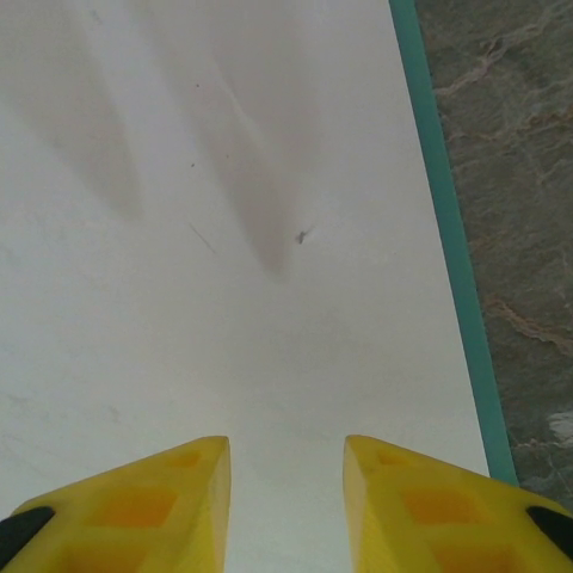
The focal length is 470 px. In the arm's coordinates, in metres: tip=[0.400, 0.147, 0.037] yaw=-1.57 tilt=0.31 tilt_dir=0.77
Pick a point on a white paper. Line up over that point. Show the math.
White paper: pixel (198, 240)
Where the gripper would land: (304, 416)
Offset right in the image ≈ -0.024 m
Offset up in the image ≈ 0.041 m
Image right, in the arm's axes = (cos(yaw), sin(yaw)) = (cos(-1.57), sin(-1.57)) = (0.001, -1.000)
Image up, in the arm's axes = (-sin(yaw), cos(yaw)) = (1.000, 0.001)
Move = offset right × image right + offset up × image up = -0.024 × (0.001, -1.000) + 0.041 × (1.000, 0.001) = (0.041, 0.024) m
New position = tip + move = (0.400, 0.147) + (0.041, 0.024) = (0.441, 0.171) m
Length of the move = √(0.041² + 0.024²) = 0.048 m
Lined up already (within 0.02 m)? 0.048 ≥ 0.02, so no
